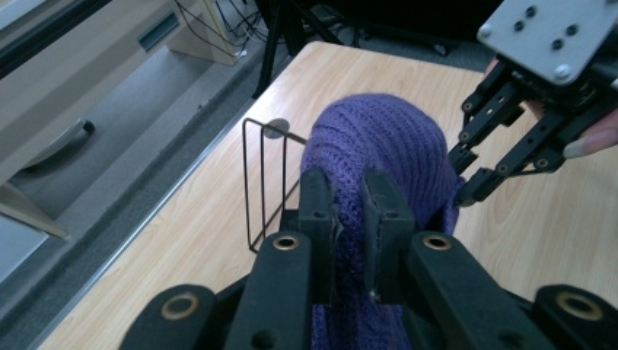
Input: Depth-wise, how much farther is the point at <82, 274> than the point at <197, 194>? A rough figure will do.
Output: Roughly 25 inches.
Input: Is the point at <133, 35> in front of the point at <92, 169>, as seen from the camera?
Output: Yes.
Input: farther from camera: the point at <57, 120> or the point at <346, 53>?
Output: The point at <57, 120>.
